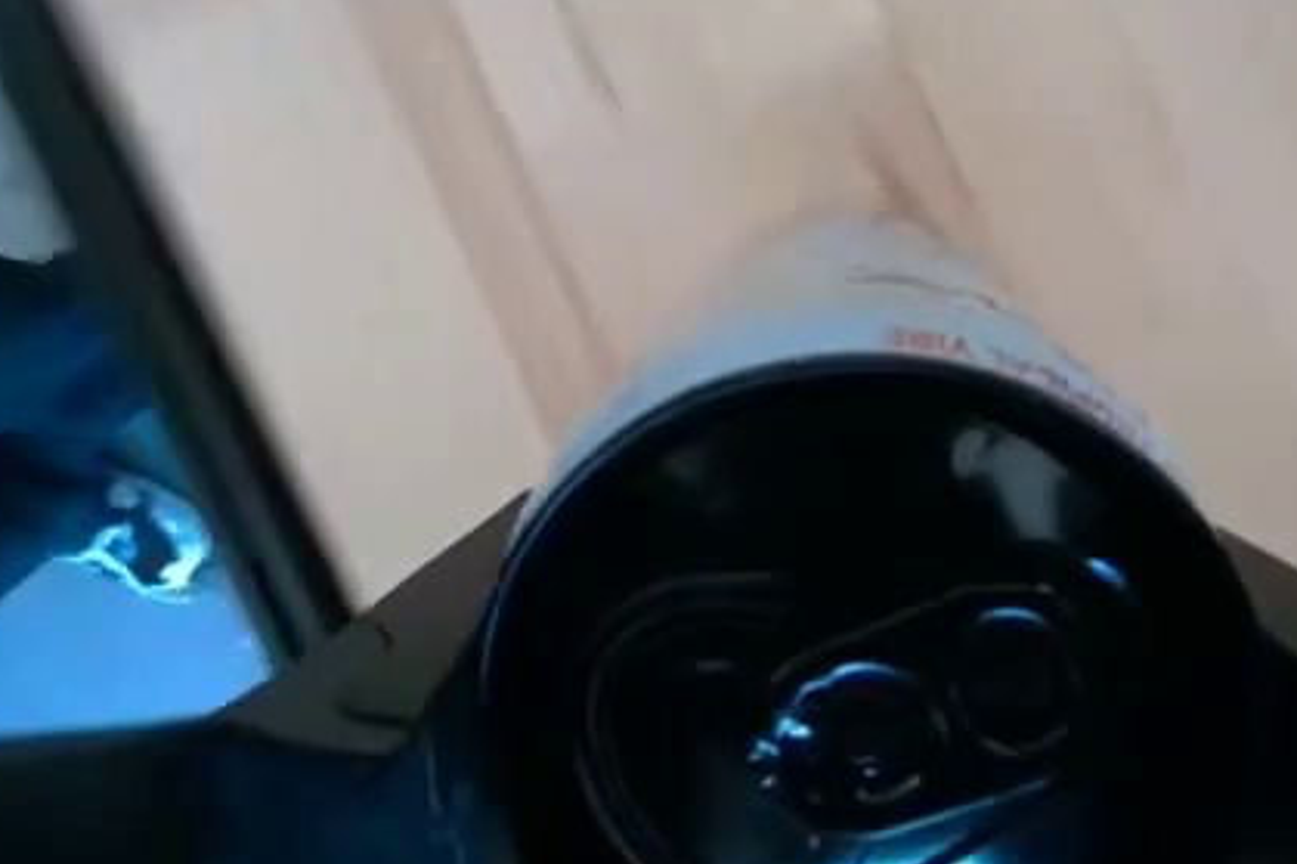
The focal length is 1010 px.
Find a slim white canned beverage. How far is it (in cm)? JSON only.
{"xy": [874, 630], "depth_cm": 6.9}
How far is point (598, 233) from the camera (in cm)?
24.9
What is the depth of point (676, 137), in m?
0.244
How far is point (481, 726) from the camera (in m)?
0.072
